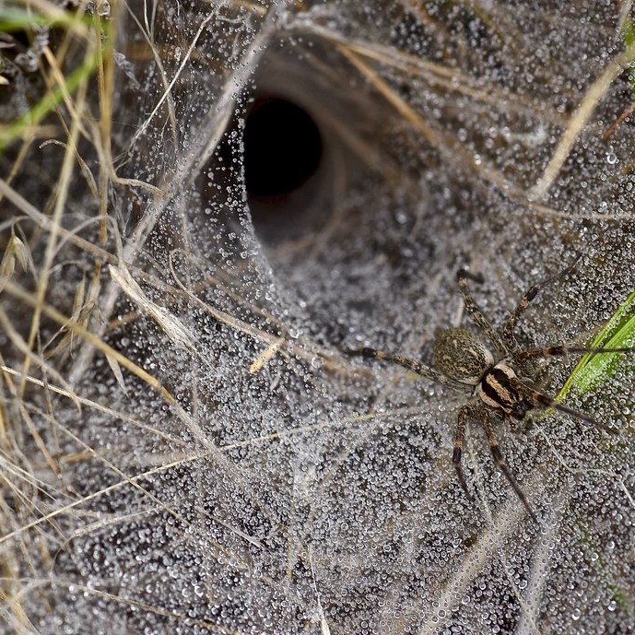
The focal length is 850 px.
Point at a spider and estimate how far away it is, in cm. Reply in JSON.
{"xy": [491, 373], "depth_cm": 13.3}
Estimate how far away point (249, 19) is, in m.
0.131
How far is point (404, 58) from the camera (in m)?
0.154
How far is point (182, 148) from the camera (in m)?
0.123
